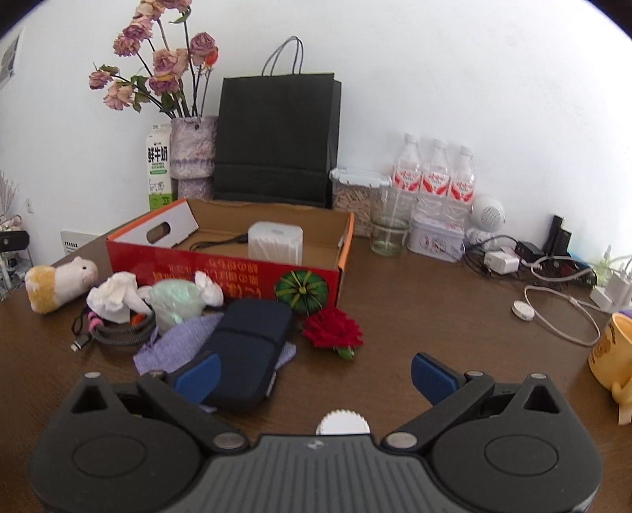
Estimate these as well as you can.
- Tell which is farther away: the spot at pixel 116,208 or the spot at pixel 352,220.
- the spot at pixel 116,208
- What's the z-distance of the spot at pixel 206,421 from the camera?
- around 2.4 inches
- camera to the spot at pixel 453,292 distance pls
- around 16.7 inches
